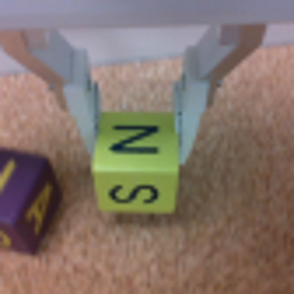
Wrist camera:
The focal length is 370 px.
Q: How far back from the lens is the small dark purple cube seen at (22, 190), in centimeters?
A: 15.3
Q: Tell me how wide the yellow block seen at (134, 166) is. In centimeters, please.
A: 3.5
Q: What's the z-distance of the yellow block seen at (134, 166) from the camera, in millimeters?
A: 153
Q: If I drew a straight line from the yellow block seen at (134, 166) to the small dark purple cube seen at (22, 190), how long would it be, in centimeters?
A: 4.7
